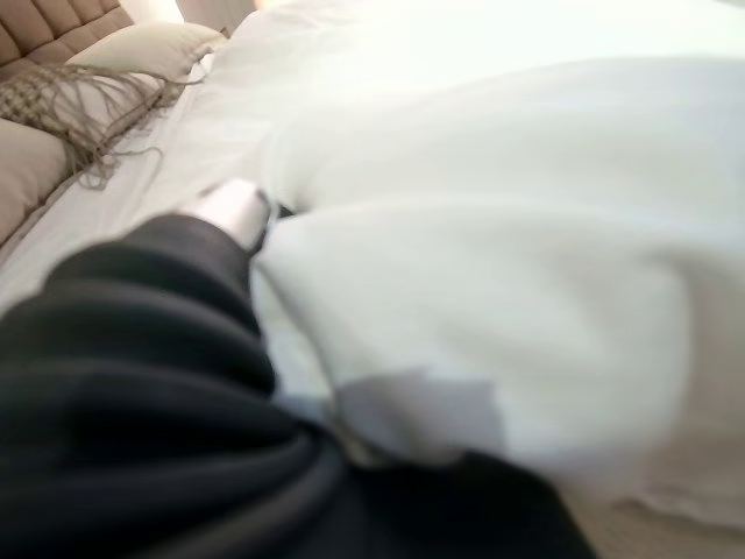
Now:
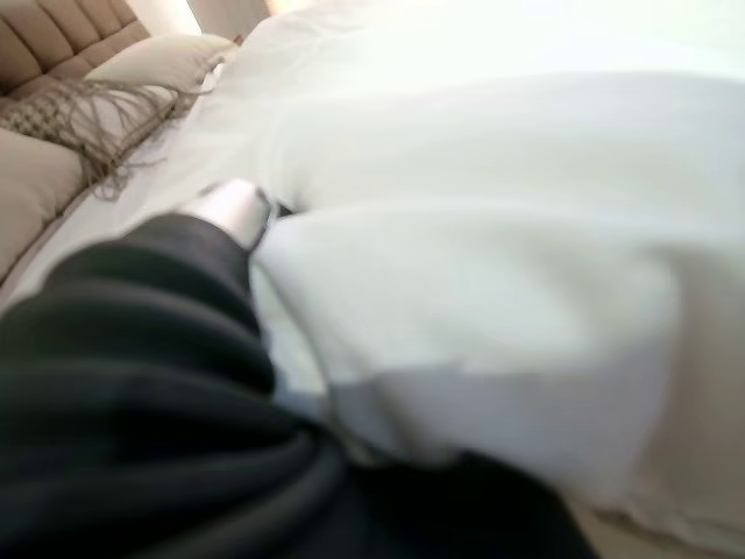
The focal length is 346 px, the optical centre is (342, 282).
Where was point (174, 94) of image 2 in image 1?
[161, 83]
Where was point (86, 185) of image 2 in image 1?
[70, 173]
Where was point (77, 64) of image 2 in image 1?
[58, 49]
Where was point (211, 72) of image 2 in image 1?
[198, 62]
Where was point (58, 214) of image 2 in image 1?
[41, 203]
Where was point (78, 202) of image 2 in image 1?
[62, 190]
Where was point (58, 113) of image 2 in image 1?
[41, 97]
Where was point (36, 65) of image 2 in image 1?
[15, 48]
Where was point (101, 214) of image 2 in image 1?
[87, 205]
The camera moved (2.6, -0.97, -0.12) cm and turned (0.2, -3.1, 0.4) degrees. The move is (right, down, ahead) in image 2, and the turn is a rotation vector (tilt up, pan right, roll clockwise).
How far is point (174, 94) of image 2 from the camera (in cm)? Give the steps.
Match in image 1: (161, 83)
Lens distortion: small
Corrected for the turn = (161, 83) rotated by (-0.2, 3.1, -0.4) degrees = (183, 91)
Parallax in x = 183 - 174 = 9 px, too small to triangulate
Depth ~ 97.0 cm
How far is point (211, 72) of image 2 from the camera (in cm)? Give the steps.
Match in image 1: (198, 62)
Lens distortion: small
Corrected for the turn = (198, 62) rotated by (-0.2, 3.1, -0.4) degrees = (218, 69)
Parallax in x = 218 - 211 = 7 px, too small to triangulate
Depth ~ 116.8 cm
